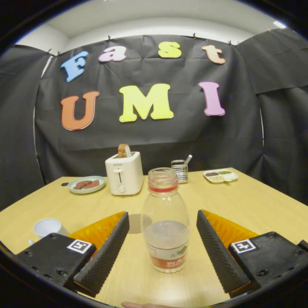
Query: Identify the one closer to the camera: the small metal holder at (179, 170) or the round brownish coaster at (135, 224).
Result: The round brownish coaster, by the look of it.
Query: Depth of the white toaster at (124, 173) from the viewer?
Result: It's 50.1cm away.
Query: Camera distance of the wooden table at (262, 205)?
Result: Close to 31.1cm.
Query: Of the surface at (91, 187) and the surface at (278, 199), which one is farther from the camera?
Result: The farther one is the surface at (91, 187).
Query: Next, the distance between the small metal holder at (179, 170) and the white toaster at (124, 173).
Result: Around 24.1cm, point to point.
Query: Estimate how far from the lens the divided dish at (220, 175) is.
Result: 61.1cm.
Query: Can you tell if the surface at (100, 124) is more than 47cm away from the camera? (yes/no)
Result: yes
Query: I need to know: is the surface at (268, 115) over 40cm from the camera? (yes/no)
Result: yes
